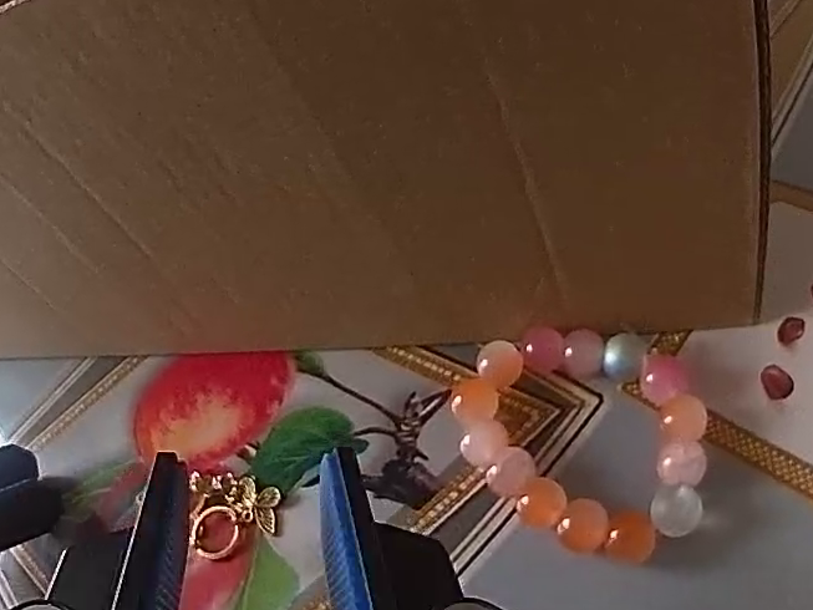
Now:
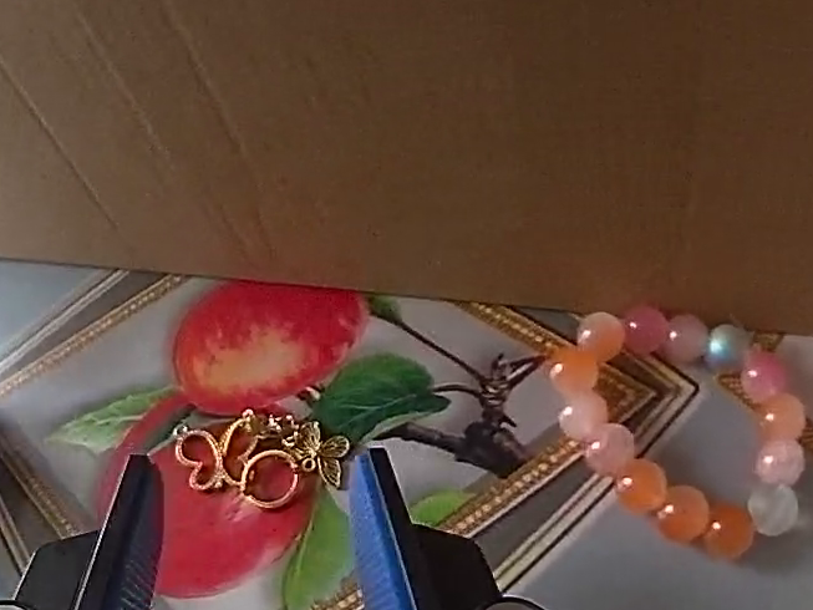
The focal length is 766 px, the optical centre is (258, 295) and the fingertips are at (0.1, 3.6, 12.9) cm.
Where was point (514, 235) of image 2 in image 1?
[405, 286]
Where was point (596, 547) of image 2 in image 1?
[507, 564]
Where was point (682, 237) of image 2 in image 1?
[551, 264]
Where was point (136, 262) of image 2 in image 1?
[98, 349]
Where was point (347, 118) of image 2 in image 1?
[211, 206]
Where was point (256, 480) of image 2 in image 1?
[205, 534]
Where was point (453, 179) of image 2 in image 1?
[320, 243]
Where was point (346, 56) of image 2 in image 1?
[188, 156]
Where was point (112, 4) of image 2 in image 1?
out of view
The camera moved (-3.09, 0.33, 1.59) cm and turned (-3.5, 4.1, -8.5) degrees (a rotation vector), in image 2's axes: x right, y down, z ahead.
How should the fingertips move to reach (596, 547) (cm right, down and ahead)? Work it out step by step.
Match in image 1: (507, 564)
Lens distortion: too large to triangulate
Estimated depth ≈ 12.2 cm
Right of the camera ≈ 6.0 cm
Down from the camera ≈ 4.5 cm
Offset = (right, down, depth) - fingertips = (6.0, 4.5, 12.2) - (0.1, 3.6, 12.9) = (5.9, 0.9, -0.7) cm
If I closed now, would that point be between the fingertips? no
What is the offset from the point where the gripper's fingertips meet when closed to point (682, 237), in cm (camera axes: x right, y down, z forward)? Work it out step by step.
Match in image 1: (551, 264)
Lens distortion: too large to triangulate
Estimated depth ≈ 12.1 cm
Right of the camera ≈ 7.5 cm
Down from the camera ≈ -1.0 cm
Offset = (right, down, depth) - fingertips = (7.5, -1.0, 12.1) - (0.1, 3.6, 12.9) = (7.4, -4.6, -0.8) cm
If I closed now, would that point be between the fingertips? no
